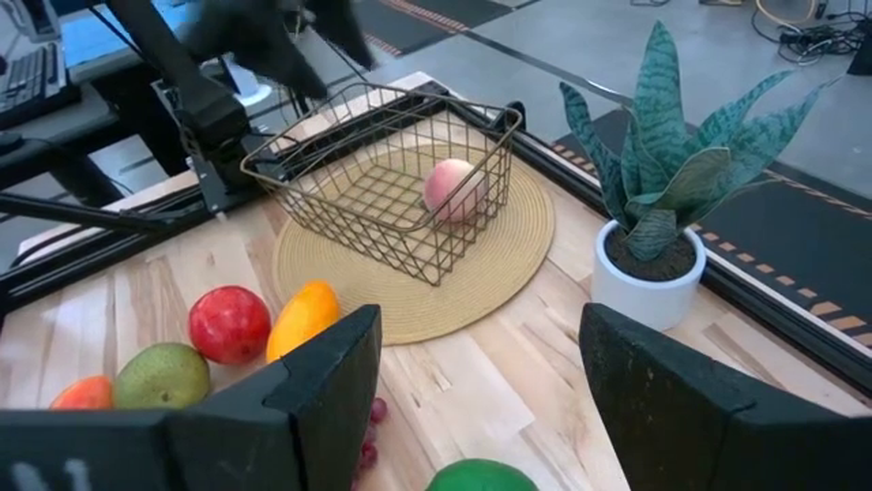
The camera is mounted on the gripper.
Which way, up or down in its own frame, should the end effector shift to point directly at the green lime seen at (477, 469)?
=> Go down.
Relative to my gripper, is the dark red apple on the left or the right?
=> Left, that's it.
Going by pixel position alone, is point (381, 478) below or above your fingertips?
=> In the picture, point (381, 478) is below the fingertips.
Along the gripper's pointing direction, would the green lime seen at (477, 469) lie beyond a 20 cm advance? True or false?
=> false
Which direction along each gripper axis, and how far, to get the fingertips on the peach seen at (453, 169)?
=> It's 0.5 cm to the right, 4.3 cm down and 44.5 cm forward in the gripper's frame.
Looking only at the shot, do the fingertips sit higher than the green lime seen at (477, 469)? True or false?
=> True.
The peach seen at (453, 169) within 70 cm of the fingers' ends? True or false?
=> true
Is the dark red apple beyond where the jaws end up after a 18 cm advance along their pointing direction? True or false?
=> true
